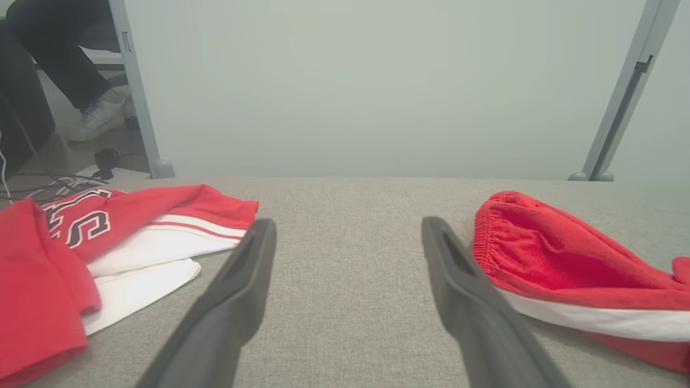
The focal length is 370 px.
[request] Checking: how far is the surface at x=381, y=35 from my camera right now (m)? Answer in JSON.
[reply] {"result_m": 0.684}
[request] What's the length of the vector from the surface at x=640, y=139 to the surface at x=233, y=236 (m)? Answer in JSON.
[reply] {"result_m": 0.913}
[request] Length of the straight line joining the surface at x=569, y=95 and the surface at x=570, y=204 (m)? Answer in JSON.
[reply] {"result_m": 0.419}
